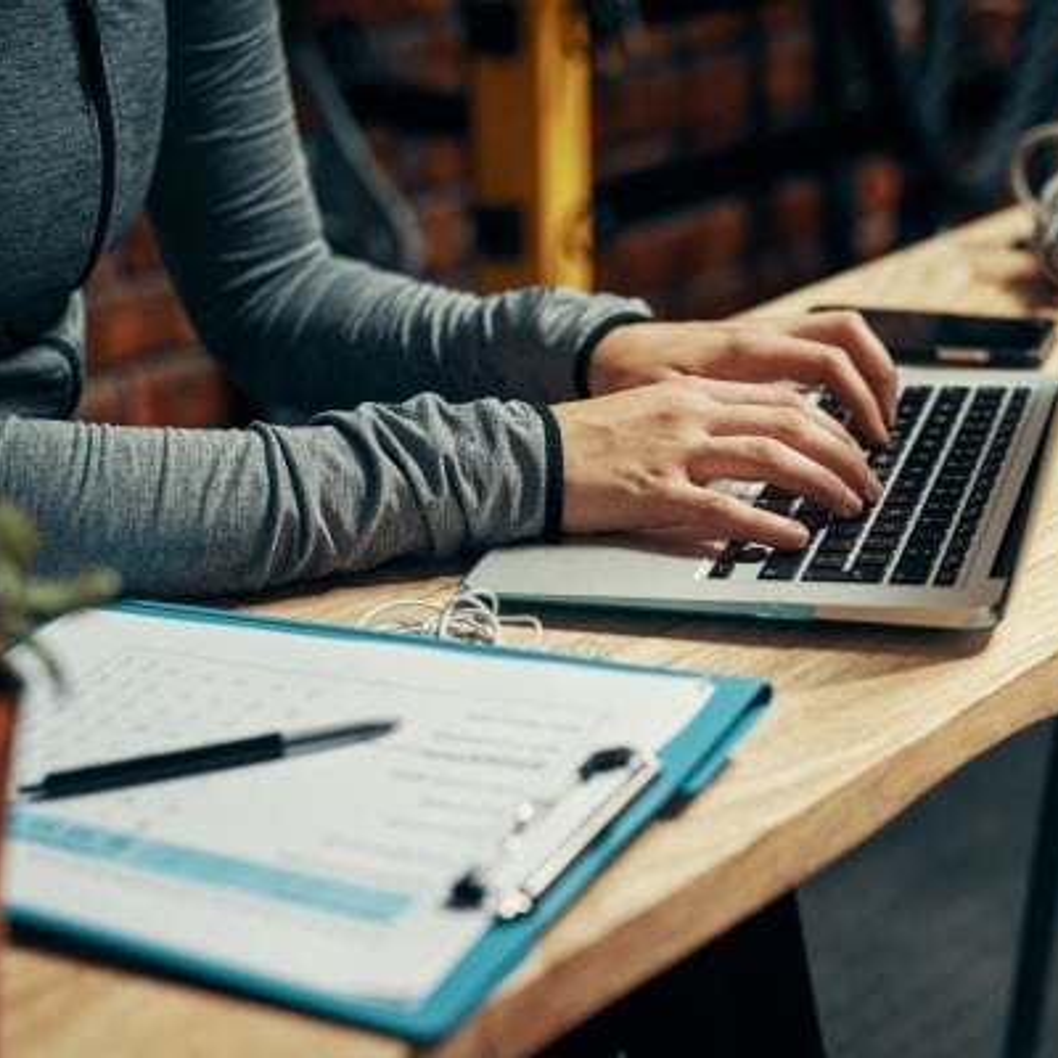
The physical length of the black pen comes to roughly 14 centimetres.
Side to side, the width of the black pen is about 1 centimetre.
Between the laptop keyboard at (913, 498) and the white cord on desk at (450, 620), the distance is 24 centimetres.
